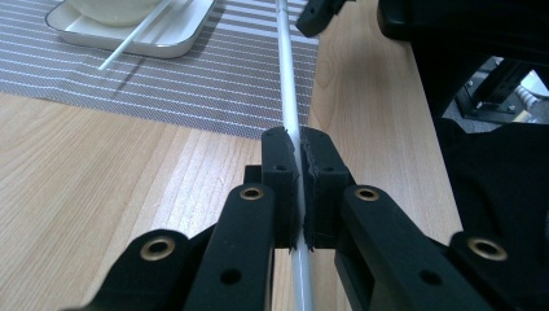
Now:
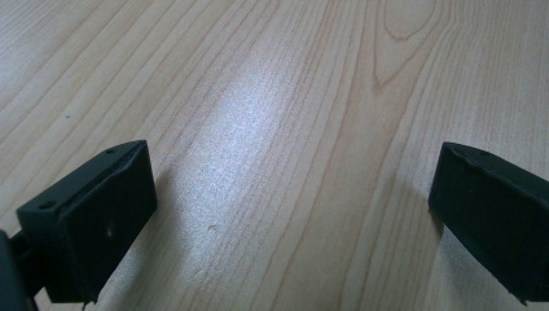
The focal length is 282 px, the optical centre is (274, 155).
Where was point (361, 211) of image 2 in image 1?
[334, 288]
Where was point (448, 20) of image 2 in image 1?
[350, 154]
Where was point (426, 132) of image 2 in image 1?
hidden
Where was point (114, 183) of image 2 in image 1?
on the gripper
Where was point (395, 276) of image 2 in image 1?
out of view
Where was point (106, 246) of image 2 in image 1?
on the gripper
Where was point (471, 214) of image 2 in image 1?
on the gripper
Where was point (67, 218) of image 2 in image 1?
on the gripper
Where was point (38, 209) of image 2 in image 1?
on the gripper
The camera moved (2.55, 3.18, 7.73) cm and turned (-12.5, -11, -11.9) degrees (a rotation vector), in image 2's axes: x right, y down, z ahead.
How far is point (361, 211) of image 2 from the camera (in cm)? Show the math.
Same point in image 1: (334, 288)
Lens distortion: small
Corrected for the turn = (334, 288) rotated by (12.5, 11, 11.9) degrees = (364, 238)
Shift in y = 238 − 211 = 27 px
Pixels from centre = 238 − 155 = 83 px
Depth = (focal length × move down − pixels from centre × move ahead) ÷ shift = (282 × 3.18 − 83 × 7.73) ÷ 27 = (896.76 − 641.59) ÷ 27 = 255.17 ÷ 27 = 9.5 cm
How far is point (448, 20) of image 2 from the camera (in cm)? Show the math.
Same point in image 1: (350, 154)
Lens distortion: small
Corrected for the turn = (350, 154) rotated by (12.5, 11, 11.9) degrees = (419, 113)
Shift in y = 113 − 20 = 93 px
Pixels from centre = 113 − 155 = -42 px
Depth = (focal length × move down − pixels from centre × move ahead) ÷ shift = (282 × 3.18 − (-42) × 7.73) ÷ 93 = (896.76 − (-324.66)) ÷ 93 = 1221.42 ÷ 93 = 13.1 cm
